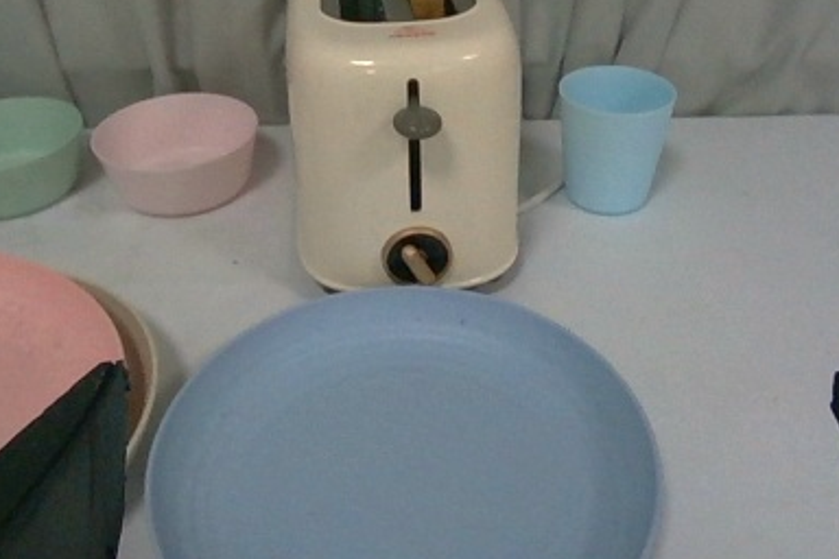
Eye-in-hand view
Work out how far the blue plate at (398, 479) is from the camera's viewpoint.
40.3 cm from the camera.
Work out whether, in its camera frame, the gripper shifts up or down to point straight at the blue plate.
Needs to go down.
